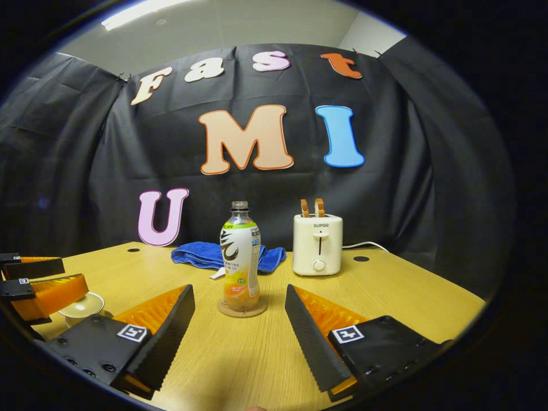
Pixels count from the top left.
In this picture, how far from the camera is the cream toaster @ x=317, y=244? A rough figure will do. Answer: 0.38 metres.
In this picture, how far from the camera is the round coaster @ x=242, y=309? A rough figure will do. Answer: 0.25 metres.
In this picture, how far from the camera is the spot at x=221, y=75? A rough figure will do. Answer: 0.64 metres.
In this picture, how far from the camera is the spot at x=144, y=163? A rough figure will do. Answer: 0.66 metres.
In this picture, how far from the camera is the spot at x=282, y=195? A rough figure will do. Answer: 0.63 metres.
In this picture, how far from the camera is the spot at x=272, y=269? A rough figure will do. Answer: 0.44 metres.
